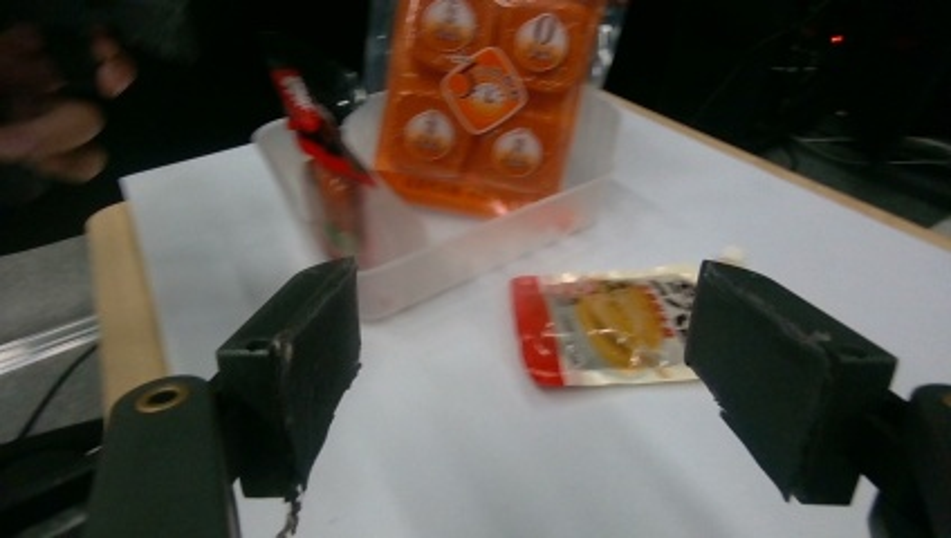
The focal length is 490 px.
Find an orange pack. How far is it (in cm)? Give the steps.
Position in the image: (490, 57)
Opposite edges: (390, 87), (574, 112)
Span in pixels = sqrt((574 - 390)**2 + (112 - 87)**2) = 186 px
Actual span ~ 14.1 cm
Depth = focal length * actual span / span in pixels = 490 * 14.1 / 186 = 37.1 cm
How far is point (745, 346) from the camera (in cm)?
8.2
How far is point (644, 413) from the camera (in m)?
0.265
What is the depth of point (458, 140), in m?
0.373
